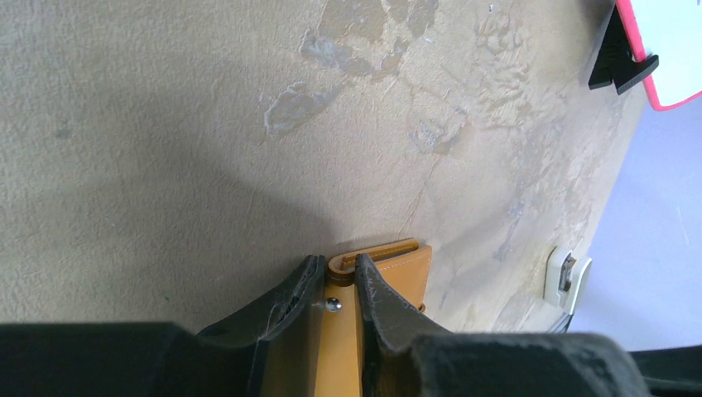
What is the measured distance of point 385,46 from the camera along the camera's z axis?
0.137 m

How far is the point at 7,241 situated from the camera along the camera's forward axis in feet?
0.267

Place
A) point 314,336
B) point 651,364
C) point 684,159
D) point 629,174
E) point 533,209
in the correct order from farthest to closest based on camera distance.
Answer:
point 629,174
point 684,159
point 533,209
point 651,364
point 314,336

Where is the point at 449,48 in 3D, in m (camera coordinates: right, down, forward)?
(0.043, -0.071, 0.163)

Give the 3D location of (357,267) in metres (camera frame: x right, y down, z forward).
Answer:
(0.000, 0.023, 0.126)

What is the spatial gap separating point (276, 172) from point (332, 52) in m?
0.046

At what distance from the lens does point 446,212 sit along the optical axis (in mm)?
215

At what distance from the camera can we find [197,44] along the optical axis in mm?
93

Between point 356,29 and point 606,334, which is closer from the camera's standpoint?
point 356,29

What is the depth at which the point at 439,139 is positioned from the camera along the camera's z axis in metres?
0.183

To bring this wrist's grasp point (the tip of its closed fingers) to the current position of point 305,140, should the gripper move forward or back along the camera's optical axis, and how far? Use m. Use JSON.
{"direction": "back", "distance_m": 0.021}

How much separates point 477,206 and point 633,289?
501mm

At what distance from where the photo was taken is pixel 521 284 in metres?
0.381

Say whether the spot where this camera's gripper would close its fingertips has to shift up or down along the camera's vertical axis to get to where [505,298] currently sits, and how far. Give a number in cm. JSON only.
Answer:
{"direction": "down", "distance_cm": 7.2}

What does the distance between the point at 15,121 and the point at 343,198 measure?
102 millimetres

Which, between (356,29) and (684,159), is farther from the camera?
(684,159)

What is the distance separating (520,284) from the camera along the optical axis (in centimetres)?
37.8

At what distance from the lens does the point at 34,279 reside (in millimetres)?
87

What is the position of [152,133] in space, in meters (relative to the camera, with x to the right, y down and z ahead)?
(-0.054, -0.018, 0.094)

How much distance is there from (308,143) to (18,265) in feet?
0.281

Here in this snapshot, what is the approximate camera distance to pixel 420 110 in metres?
0.165

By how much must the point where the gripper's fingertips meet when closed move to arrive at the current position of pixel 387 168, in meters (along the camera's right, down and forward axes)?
(0.022, -0.040, 0.015)

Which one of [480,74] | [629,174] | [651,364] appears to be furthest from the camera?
[629,174]

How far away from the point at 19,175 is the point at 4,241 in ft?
0.053

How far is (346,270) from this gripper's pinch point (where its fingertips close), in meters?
0.009

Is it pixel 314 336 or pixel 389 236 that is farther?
pixel 389 236

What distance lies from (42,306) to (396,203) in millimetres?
135
